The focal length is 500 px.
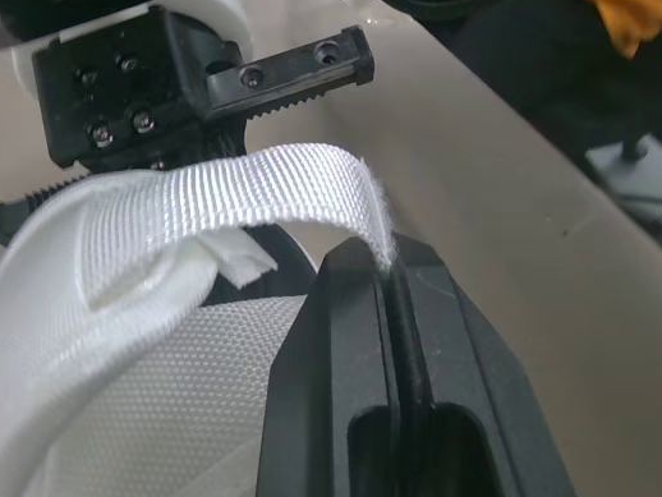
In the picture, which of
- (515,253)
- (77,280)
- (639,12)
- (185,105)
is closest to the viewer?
(77,280)

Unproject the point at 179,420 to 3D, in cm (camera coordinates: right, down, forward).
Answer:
(-2.8, 3.2, 9.4)

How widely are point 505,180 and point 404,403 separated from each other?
151 millimetres

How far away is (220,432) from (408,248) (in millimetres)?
50

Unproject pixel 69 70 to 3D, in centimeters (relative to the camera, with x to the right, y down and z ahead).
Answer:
(-6.4, -4.4, 12.1)

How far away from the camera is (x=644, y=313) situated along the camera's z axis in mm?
161

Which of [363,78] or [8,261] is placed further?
[363,78]

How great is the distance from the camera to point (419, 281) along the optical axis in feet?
0.24

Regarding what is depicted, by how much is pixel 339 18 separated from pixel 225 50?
140mm

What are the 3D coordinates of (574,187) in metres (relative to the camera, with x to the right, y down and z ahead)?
(0.094, -0.024, 0.193)

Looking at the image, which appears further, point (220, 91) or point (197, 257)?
point (220, 91)

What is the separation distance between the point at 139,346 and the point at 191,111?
70 millimetres

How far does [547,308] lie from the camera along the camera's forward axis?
0.16 metres

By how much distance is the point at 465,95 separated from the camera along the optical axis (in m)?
0.23

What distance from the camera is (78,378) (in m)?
0.07

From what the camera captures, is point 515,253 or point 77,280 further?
point 515,253

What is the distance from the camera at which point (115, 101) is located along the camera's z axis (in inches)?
4.78

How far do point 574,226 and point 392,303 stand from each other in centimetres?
13.6

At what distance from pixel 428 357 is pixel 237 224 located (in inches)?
1.27

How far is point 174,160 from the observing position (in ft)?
0.44

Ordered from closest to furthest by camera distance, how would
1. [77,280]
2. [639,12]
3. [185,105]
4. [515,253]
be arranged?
[77,280]
[185,105]
[515,253]
[639,12]

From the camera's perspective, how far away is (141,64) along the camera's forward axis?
122 millimetres

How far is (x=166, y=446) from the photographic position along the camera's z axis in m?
0.10
